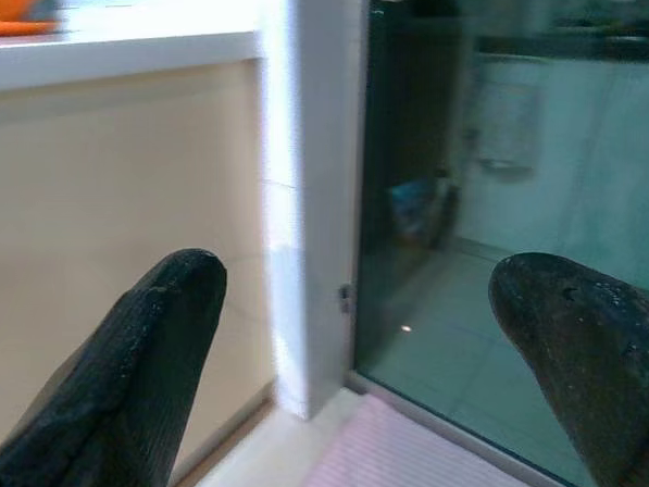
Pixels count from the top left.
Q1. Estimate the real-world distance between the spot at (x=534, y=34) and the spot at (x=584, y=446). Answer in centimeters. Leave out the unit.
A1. 94.4

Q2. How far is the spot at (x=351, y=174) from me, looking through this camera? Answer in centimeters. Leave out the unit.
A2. 81.6

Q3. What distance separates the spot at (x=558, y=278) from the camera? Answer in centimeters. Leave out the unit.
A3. 8.1

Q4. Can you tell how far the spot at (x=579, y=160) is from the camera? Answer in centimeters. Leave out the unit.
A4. 84.3

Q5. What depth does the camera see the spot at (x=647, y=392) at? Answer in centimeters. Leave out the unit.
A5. 6.1

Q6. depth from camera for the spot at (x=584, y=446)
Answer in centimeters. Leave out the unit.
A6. 7.4

